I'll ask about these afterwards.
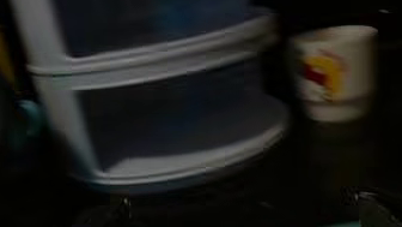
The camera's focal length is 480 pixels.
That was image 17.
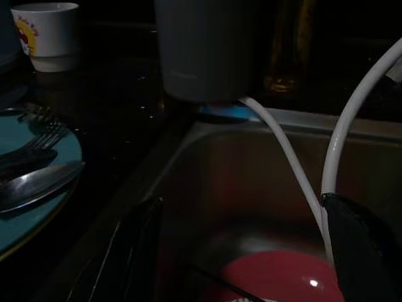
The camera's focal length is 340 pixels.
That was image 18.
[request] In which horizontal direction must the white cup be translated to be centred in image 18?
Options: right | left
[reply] right
